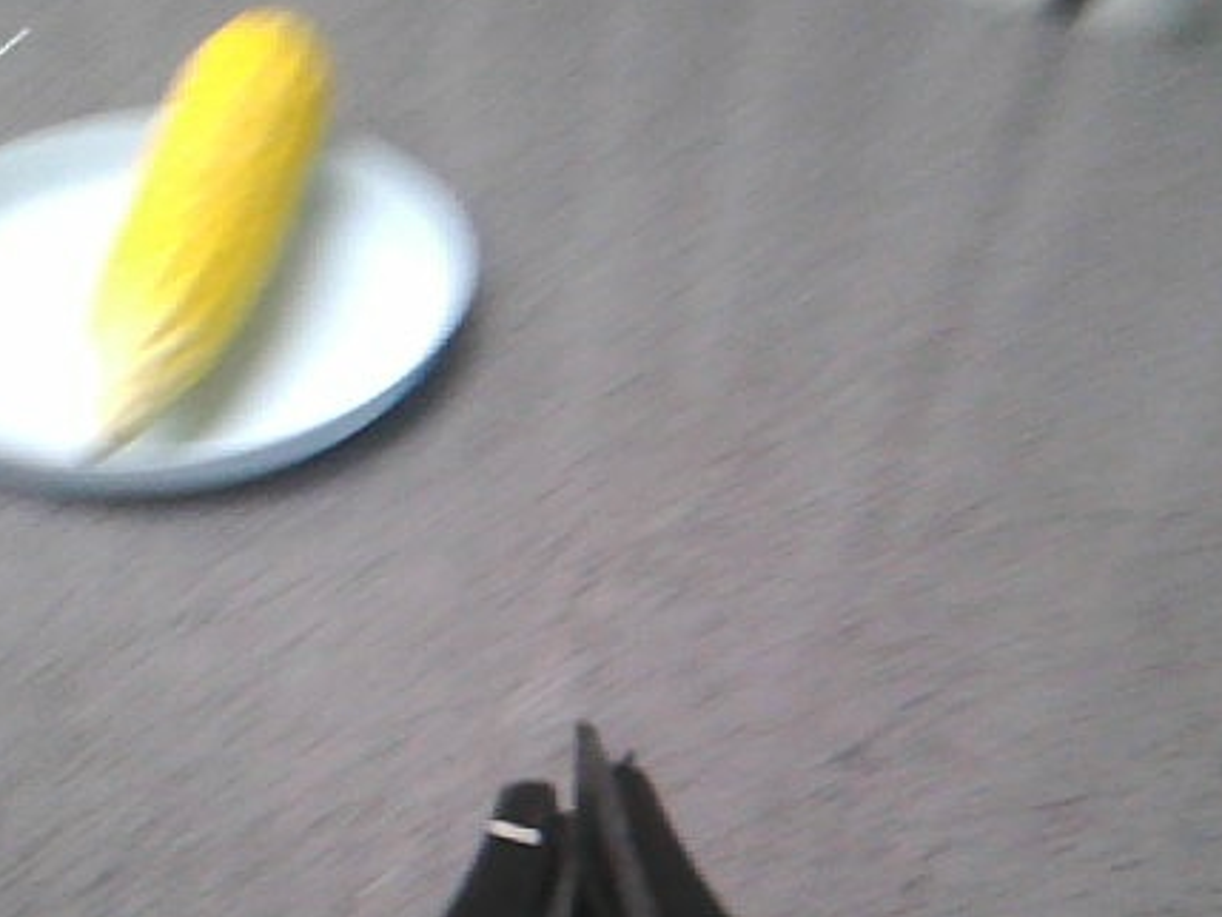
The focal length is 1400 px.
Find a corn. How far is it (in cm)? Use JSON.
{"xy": [215, 212], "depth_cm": 42.5}
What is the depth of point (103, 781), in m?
0.33
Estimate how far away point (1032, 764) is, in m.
0.36
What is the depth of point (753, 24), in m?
0.67
